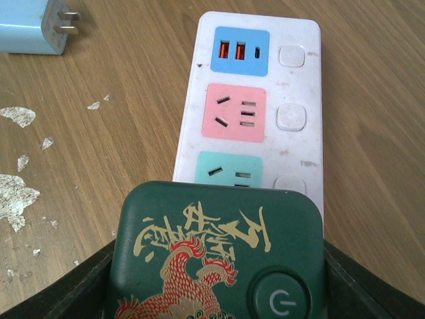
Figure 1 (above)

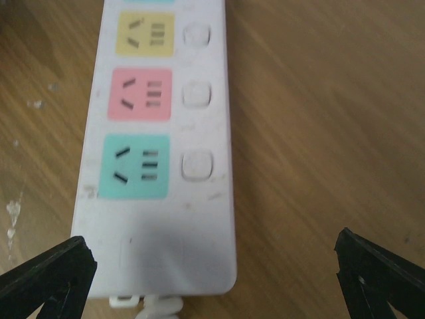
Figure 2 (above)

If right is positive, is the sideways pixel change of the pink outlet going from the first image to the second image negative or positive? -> Negative
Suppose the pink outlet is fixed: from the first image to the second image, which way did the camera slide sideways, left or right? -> Right
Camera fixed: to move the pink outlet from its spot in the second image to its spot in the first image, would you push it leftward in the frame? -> No
